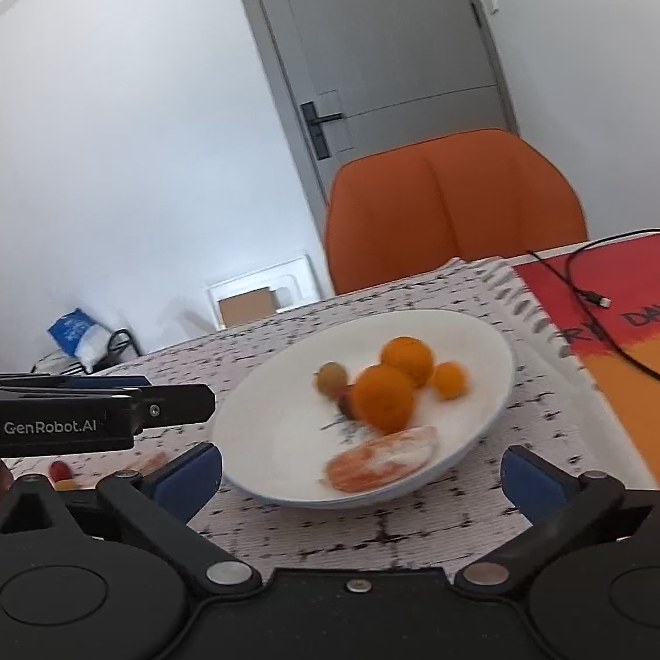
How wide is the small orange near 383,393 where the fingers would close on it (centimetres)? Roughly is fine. About 4 cm.
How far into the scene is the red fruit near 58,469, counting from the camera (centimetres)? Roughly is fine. About 32 cm.
